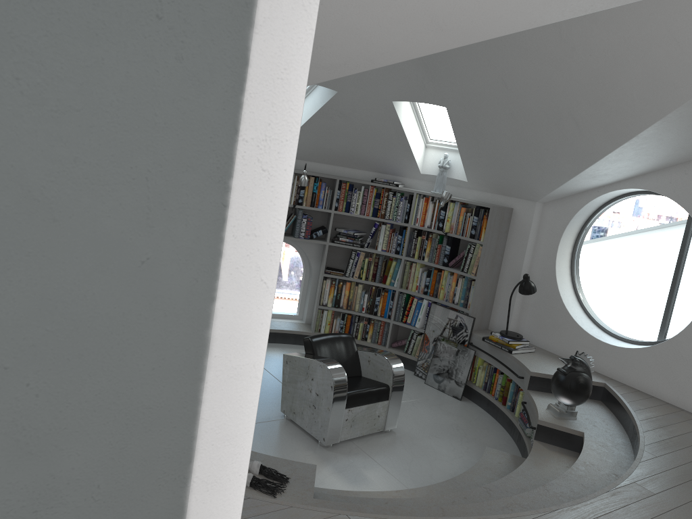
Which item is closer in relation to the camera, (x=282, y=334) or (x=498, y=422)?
(x=498, y=422)

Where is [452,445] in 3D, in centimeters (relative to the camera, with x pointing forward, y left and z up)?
(524, -93, -178)

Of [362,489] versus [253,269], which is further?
[362,489]

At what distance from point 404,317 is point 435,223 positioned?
1157 millimetres

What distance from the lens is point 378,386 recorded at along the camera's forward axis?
5123 millimetres

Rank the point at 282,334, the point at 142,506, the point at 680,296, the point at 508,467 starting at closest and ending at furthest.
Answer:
1. the point at 142,506
2. the point at 508,467
3. the point at 282,334
4. the point at 680,296

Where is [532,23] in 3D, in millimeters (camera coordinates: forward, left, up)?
(2693, -837, 981)

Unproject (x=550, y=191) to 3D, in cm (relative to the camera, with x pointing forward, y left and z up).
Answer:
(584, -199, 49)

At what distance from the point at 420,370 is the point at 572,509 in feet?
11.8

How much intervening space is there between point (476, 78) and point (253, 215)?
3.99 meters

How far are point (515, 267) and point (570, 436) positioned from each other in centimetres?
209

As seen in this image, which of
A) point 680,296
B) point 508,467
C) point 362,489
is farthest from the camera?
point 680,296

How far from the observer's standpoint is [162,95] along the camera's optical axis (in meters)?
1.26

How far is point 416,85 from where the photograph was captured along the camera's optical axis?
221 inches

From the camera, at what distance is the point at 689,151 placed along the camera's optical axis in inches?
191

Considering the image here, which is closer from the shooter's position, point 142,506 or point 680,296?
point 142,506

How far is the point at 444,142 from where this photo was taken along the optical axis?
677 centimetres

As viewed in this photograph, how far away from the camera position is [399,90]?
578 cm

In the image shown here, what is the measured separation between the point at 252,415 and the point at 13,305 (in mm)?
652

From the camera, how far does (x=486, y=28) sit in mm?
2703

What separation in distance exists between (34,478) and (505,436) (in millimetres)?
4988

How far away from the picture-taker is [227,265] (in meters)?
1.44

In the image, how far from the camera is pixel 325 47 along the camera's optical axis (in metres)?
2.77
